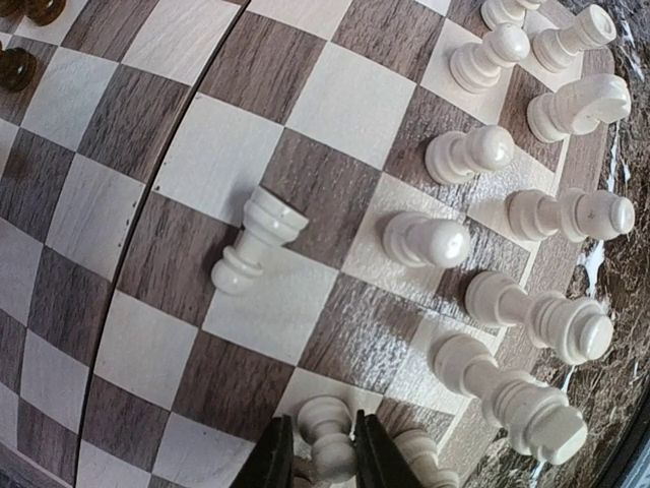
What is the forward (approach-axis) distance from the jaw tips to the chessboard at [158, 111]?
About 3.3 centimeters along the axis.
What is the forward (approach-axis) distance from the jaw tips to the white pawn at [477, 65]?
About 3.8 centimeters along the axis.
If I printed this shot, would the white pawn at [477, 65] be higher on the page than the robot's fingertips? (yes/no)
Yes.
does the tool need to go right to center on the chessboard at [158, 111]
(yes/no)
no
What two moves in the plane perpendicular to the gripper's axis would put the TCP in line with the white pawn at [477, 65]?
You'd move 4.5 centimeters to the right and 10.0 centimeters up.
